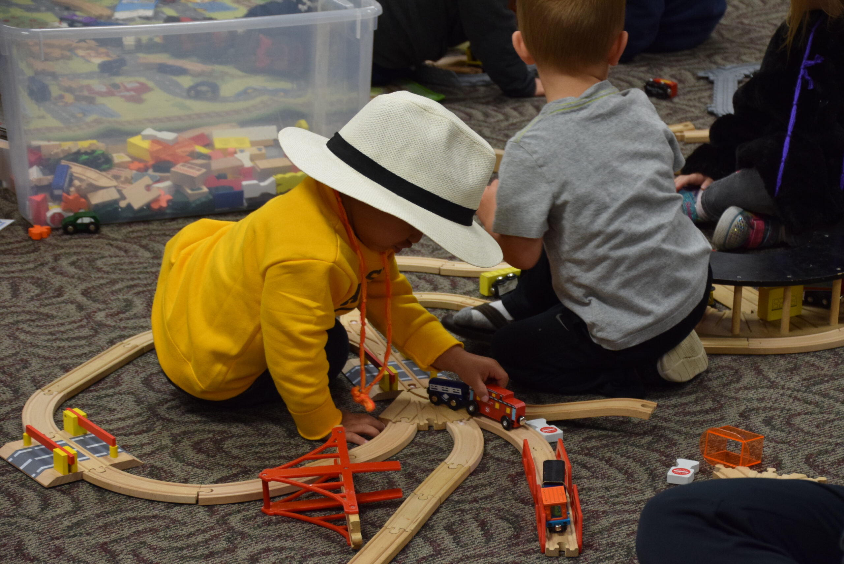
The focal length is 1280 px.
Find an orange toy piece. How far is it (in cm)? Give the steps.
Position in the image: (326, 487)
Opposite edges: (263, 489), (400, 489)
Size in the image = 400 - 263 = 137 px
Real size ≈ 16.7 cm
Depth = focal length × real size / size in the image = 1280 × 16.7 / 137 = 156.0 cm
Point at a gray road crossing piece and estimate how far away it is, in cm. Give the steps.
Position in the image: (44, 456)
Opposite edges: (10, 462), (118, 446)
Size in the image = √((118 - 10)² + (462 - 446)²) = 109 px
Real size ≈ 13.9 cm
Depth = focal length × real size / size in the image = 1280 × 13.9 / 109 = 163.2 cm
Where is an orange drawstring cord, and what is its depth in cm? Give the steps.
Position in the image: (353, 241)
Opposite edges: (334, 190), (373, 408)
Size in the image = √((373 - 334)² + (408 - 190)²) = 221 px
Real size ≈ 29.4 cm
Depth = focal length × real size / size in the image = 1280 × 29.4 / 221 = 170.3 cm
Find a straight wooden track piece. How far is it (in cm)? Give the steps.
Position in the image: (760, 474)
Opposite edges: (712, 470), (825, 479)
Size in the image = √((825 - 712)² + (479 - 470)²) = 113 px
Real size ≈ 14.4 cm
Depth = focal length × real size / size in the image = 1280 × 14.4 / 113 = 163.1 cm
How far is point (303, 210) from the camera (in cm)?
158.6
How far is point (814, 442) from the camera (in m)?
1.70
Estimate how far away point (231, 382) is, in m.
1.69
